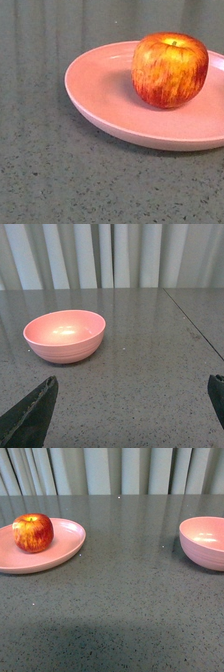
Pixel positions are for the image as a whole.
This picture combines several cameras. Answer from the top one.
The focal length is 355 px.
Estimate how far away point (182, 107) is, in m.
0.342
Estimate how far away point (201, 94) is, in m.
0.362
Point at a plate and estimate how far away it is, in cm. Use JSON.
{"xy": [223, 124], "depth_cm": 31.6}
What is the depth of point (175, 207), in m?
0.239
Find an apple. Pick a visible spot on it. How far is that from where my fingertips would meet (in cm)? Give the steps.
Where the fingertips would meet: at (112, 166), depth ≈ 10.2 cm
Apple: at (170, 69), depth ≈ 30.1 cm
Forward = object depth − fingertip depth = 30.1 − 10.2 = 19.9 cm
Right of the fingertips ≈ 6.7 cm
Down from the fingertips ≈ -4.1 cm
Total distance = √(forward² + right² + down²) = √(19.9² + 6.7² + (-4.1)²) = 21.4 cm
